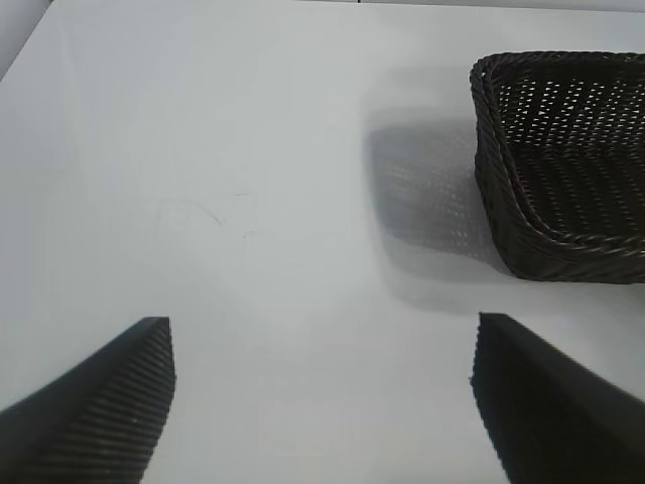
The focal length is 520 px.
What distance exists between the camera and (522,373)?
100 mm

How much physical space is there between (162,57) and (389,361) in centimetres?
40.6

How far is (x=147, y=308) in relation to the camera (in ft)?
1.251

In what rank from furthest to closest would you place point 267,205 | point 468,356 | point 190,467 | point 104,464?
point 267,205, point 468,356, point 190,467, point 104,464

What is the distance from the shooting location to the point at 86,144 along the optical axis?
48.1 cm

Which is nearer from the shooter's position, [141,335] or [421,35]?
[141,335]

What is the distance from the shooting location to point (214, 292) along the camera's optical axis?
15.43 inches

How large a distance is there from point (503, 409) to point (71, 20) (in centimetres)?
64.6

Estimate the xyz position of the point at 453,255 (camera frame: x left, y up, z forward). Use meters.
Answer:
(-0.102, -0.022, 0.425)

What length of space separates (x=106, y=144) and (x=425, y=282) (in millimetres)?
314

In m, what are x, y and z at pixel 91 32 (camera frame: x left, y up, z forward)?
(0.264, 0.218, 0.583)

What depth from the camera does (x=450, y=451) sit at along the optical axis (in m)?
0.330

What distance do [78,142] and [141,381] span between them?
43.9 centimetres

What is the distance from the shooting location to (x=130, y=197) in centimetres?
44.6

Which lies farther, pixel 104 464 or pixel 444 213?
pixel 444 213

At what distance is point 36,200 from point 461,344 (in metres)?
0.361

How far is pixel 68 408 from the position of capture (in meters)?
0.079

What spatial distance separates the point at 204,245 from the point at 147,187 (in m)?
0.083

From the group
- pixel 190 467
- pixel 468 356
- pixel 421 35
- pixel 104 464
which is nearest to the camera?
pixel 104 464

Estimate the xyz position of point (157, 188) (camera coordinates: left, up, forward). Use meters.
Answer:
(0.149, 0.036, 0.454)

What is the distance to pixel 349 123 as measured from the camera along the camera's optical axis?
51.7cm

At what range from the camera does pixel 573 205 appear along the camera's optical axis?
454 millimetres

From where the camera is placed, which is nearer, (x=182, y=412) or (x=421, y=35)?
(x=182, y=412)
